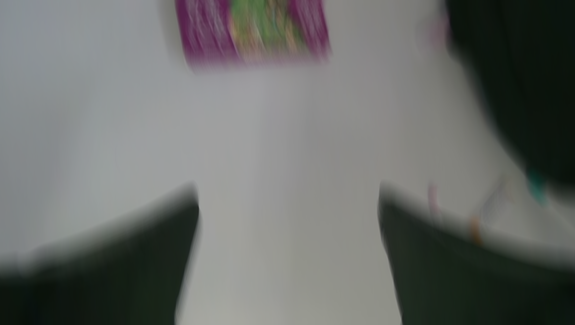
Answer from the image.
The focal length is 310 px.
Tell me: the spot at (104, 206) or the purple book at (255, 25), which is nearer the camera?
The spot at (104, 206).
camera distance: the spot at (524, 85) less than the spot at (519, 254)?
No.
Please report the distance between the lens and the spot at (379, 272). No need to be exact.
40 cm.
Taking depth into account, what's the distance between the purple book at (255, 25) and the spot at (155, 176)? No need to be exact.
23 cm.
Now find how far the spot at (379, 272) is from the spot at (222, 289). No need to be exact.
20 cm.
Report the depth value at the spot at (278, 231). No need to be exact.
38 cm.
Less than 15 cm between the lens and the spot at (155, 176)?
No.
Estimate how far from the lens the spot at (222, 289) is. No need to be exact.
35 cm.
